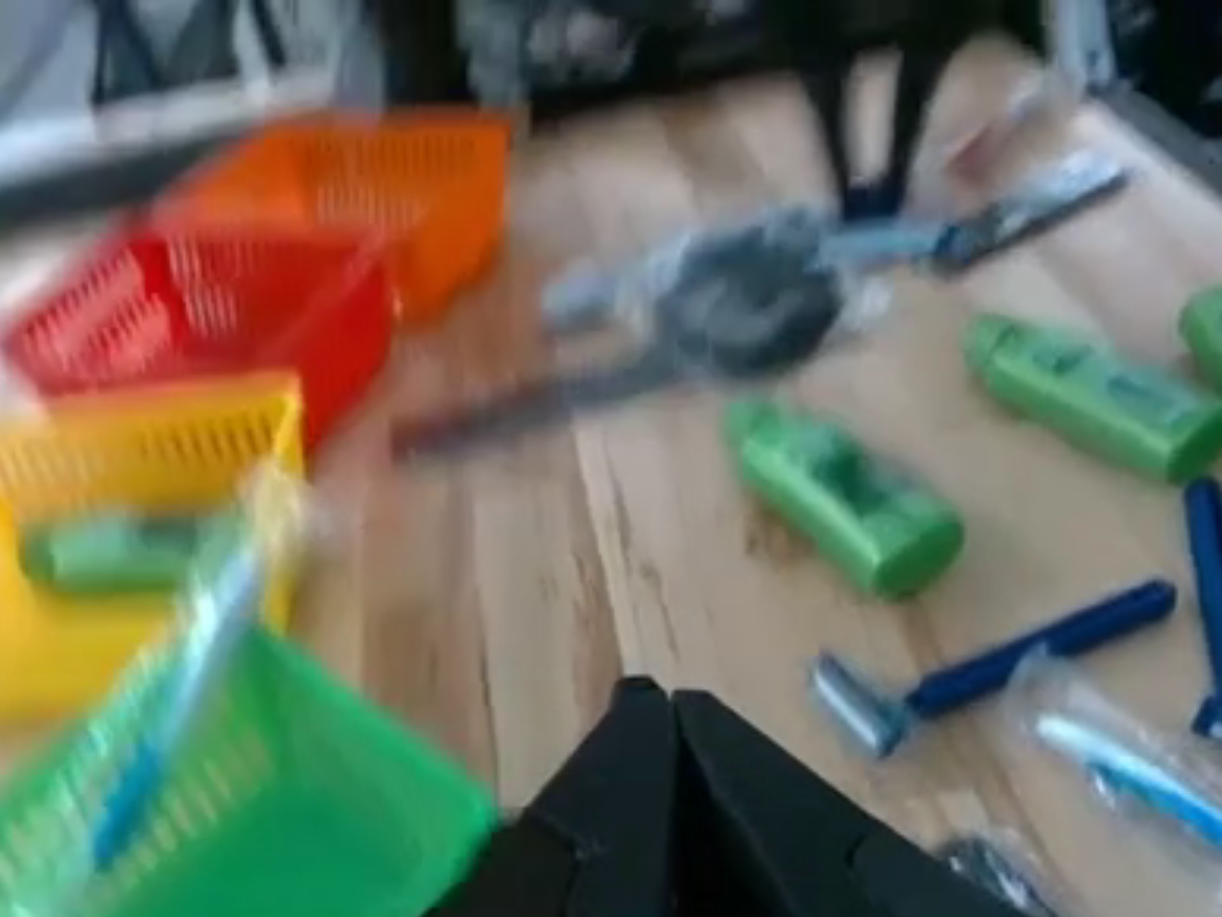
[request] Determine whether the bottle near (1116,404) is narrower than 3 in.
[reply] Yes.
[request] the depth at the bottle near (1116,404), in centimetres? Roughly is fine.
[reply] Approx. 35 cm.
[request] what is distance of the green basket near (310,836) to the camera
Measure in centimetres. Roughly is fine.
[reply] Approx. 31 cm.
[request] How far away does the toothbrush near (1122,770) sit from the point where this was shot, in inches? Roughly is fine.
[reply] Approx. 11 in.
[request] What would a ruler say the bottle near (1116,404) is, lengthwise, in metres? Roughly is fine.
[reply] Approx. 0.10 m.
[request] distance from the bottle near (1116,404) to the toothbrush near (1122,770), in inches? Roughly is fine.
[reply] Approx. 6 in.
